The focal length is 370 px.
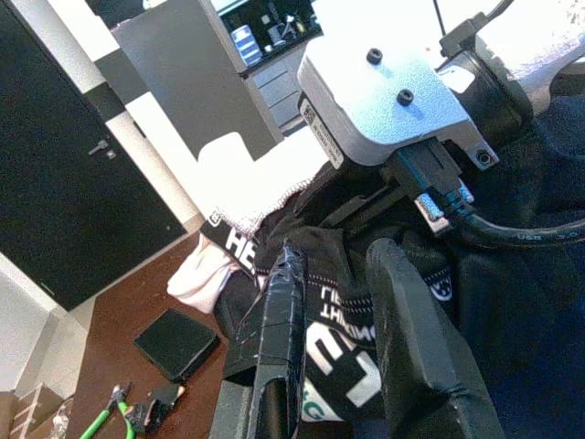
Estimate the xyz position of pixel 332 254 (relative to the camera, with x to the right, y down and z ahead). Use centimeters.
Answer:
(2.0, 2.0, 20.2)

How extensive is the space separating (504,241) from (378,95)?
0.253 ft

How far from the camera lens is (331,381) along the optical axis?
0.703 feet

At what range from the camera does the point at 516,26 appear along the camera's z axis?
6.66 inches

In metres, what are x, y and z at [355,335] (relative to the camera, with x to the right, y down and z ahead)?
(0.032, 0.062, 0.197)

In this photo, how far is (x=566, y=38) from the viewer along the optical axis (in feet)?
0.527

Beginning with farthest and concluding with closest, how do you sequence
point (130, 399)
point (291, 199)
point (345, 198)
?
1. point (130, 399)
2. point (291, 199)
3. point (345, 198)

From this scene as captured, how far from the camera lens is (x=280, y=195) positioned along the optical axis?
26.9 cm

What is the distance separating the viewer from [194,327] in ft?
1.586

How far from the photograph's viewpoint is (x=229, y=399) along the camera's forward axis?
6.4 cm

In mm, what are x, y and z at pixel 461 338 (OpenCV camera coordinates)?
(31, 22, 69)

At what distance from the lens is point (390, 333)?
0.075 metres

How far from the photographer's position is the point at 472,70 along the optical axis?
174mm

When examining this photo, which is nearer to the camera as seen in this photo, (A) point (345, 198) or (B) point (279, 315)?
(B) point (279, 315)

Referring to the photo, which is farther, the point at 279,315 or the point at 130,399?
the point at 130,399

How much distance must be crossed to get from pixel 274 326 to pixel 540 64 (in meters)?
0.171

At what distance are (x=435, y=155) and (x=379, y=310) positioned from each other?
0.087 metres

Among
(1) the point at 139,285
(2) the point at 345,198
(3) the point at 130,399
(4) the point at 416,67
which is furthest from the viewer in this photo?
(1) the point at 139,285

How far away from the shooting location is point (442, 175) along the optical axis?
14.6 centimetres

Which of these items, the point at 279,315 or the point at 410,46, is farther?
the point at 410,46

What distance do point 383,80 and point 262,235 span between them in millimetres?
164

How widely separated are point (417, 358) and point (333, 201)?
0.475 ft
